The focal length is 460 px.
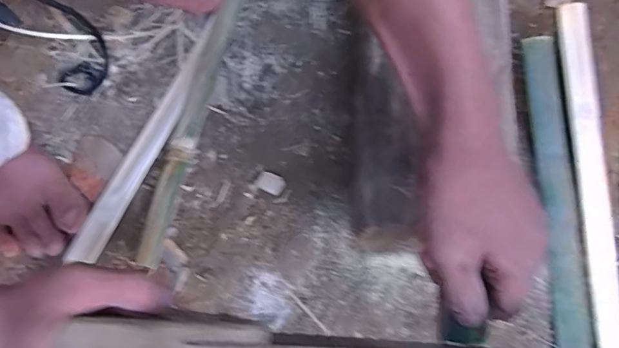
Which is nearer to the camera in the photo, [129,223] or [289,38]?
[129,223]

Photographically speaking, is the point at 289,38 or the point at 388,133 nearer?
the point at 388,133

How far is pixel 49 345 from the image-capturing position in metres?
0.246

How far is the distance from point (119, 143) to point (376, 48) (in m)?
0.269

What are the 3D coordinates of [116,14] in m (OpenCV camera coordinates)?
(-0.210, -0.174, 0.498)

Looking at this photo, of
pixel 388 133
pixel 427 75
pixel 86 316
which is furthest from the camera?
pixel 388 133

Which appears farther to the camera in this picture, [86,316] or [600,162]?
[600,162]

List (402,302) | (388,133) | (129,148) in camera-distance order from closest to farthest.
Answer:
(388,133) → (402,302) → (129,148)

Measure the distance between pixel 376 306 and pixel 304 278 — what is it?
0.230 feet

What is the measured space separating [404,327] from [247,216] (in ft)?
0.580

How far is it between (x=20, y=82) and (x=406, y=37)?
16.79 inches

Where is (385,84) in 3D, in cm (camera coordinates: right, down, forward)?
(5.8, -6.8, 34.8)

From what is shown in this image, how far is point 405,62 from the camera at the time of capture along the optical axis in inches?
9.20

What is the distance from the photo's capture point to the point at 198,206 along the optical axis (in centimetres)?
44.8

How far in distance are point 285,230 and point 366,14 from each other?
245mm

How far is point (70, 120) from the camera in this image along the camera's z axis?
18.47 inches

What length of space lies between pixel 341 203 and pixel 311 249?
53mm

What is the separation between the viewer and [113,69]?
1.557 ft

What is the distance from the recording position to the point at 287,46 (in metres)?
0.485

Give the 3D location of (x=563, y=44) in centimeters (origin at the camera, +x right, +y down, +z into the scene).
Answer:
(24.5, -12.5, 44.1)

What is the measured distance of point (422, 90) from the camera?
0.770ft

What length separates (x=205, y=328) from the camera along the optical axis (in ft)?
0.803

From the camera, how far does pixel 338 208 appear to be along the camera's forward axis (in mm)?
439
